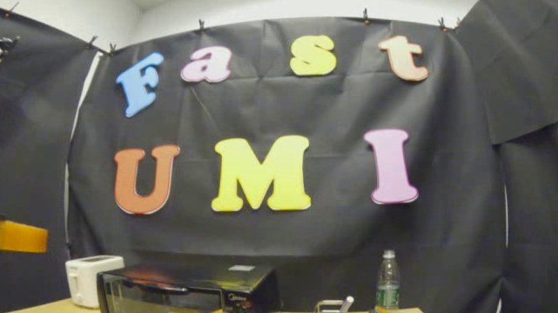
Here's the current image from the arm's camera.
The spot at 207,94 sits 115 centimetres from the camera.
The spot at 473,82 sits 96 centimetres from the camera.
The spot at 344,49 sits 114 centimetres from the camera.
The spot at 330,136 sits 100 centimetres from the camera.
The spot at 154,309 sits 39 centimetres from the camera.
